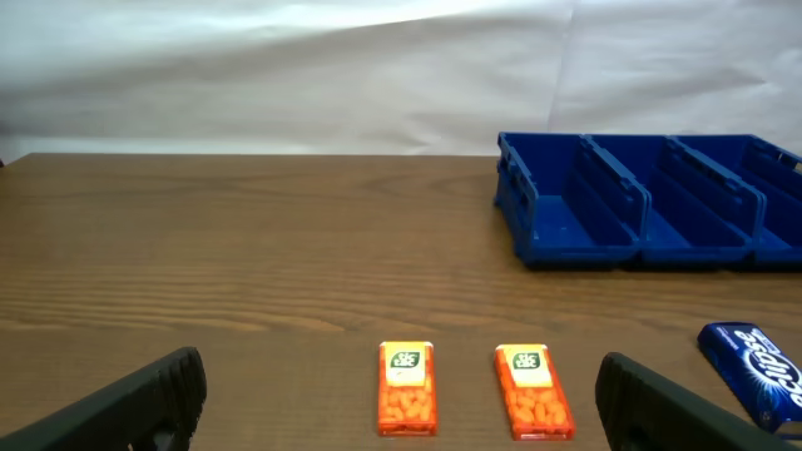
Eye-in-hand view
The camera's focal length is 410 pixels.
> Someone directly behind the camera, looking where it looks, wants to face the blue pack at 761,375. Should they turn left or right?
right
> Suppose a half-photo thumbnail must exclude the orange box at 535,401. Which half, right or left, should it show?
left
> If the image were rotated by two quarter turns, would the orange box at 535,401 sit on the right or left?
left
